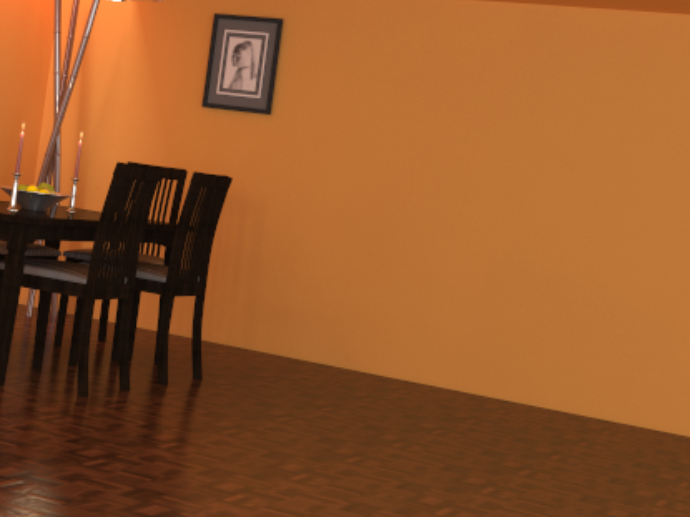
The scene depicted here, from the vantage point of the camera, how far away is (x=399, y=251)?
671cm

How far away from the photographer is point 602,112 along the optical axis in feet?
21.0

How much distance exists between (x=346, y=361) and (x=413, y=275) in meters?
0.51

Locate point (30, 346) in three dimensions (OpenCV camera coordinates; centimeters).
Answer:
(-128, 36, 596)

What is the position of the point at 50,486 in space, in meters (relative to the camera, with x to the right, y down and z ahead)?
(-0.72, 0.56, 3.61)

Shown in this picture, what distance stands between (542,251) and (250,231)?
138 cm

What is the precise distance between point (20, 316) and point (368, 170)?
178cm

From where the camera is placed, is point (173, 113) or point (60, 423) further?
point (173, 113)

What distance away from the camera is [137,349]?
250 inches

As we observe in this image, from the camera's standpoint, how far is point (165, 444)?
4360 millimetres

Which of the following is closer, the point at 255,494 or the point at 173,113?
the point at 255,494

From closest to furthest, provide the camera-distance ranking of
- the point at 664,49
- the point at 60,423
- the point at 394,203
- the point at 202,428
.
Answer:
the point at 60,423
the point at 202,428
the point at 664,49
the point at 394,203

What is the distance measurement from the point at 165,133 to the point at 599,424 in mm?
2454

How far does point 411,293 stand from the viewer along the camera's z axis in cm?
669

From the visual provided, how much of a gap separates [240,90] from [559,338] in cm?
186

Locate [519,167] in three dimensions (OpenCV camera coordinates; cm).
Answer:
(75, -40, 652)

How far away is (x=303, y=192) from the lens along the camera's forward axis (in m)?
6.88

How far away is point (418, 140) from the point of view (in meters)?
6.68

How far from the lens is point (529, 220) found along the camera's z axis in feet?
21.3

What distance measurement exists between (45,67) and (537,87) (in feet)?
8.23

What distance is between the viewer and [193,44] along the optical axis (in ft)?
23.2

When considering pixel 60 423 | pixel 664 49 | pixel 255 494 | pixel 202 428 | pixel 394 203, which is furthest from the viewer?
pixel 394 203
